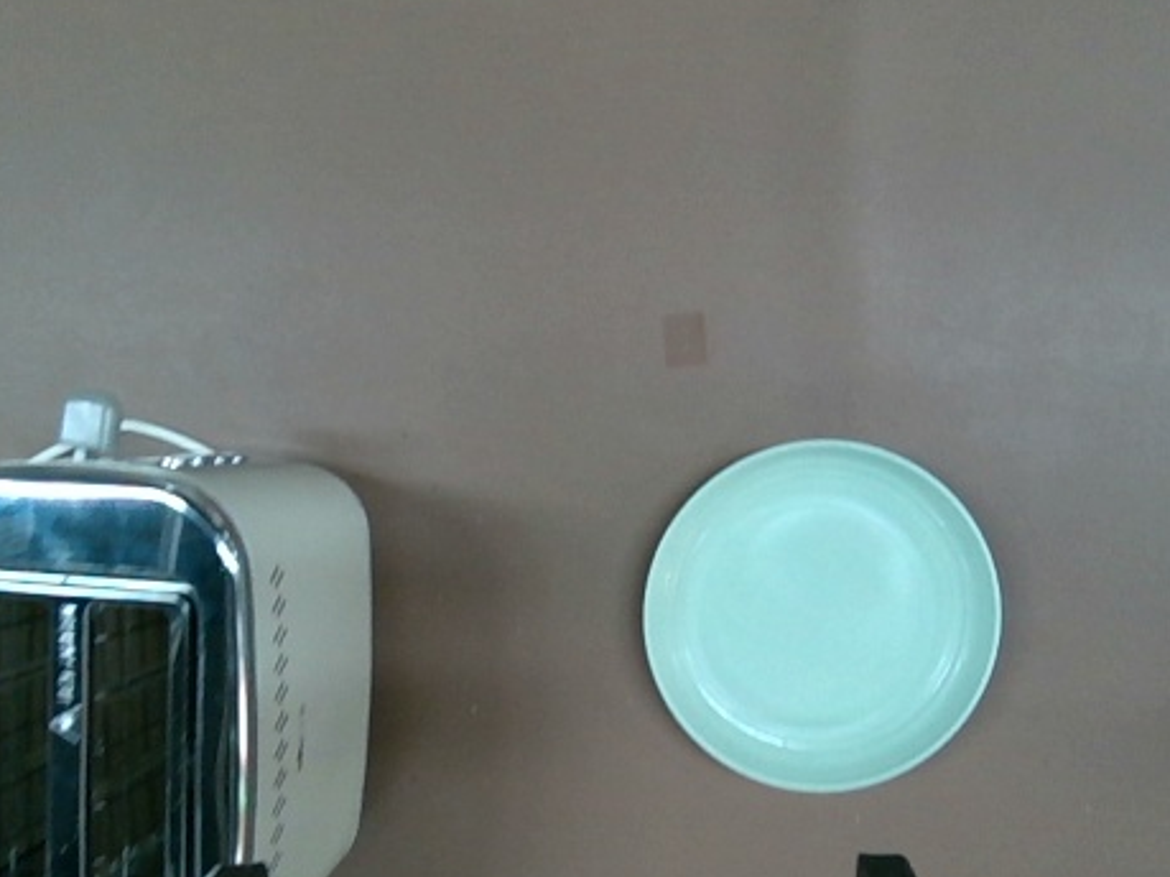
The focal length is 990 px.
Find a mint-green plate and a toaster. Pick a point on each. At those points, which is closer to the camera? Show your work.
Mint-green plate: at (819, 613), depth ≈ 56.7 cm
Toaster: at (133, 636), depth ≈ 42.6 cm
Depths: 42.6 < 56.7
Answer: toaster
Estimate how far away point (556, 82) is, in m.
0.56
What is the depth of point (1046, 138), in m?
0.55
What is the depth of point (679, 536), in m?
0.56
